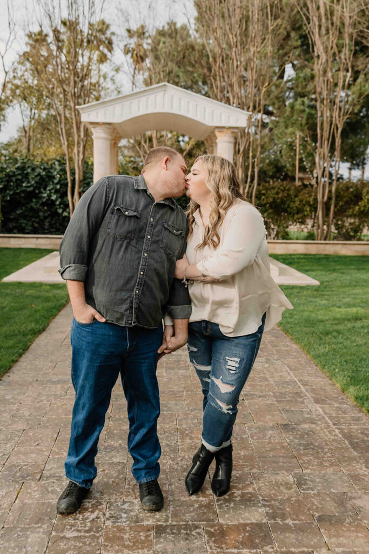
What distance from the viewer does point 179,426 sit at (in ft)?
11.7

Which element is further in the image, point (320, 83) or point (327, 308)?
point (320, 83)

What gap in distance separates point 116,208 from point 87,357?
2.42ft

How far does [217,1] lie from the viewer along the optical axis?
15062 mm

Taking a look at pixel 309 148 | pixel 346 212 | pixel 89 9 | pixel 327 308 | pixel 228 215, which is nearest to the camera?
pixel 228 215

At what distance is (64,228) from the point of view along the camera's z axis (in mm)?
16469

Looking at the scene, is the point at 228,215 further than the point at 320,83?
No

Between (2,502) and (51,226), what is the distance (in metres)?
14.5

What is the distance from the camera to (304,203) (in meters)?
16.6

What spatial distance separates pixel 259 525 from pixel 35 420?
1.88 m

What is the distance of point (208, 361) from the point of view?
2697 mm

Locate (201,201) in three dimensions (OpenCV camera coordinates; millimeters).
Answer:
(87, -390, 2580)

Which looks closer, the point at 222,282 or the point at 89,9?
the point at 222,282

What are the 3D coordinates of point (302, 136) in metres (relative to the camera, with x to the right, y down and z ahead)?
(4.75, -5.65, 20.02)

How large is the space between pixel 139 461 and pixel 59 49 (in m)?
14.4

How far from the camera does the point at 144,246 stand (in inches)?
94.1

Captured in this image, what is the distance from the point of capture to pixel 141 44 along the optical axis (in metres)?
18.2

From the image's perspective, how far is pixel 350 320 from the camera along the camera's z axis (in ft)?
22.4

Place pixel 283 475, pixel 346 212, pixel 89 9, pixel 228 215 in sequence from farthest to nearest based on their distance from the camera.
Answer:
pixel 346 212 > pixel 89 9 > pixel 283 475 > pixel 228 215

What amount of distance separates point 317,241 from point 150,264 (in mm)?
13947

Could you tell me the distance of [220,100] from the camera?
658 inches

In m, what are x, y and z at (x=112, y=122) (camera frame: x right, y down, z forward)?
(-1.50, -3.19, 10.30)

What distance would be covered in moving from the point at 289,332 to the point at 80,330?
430cm
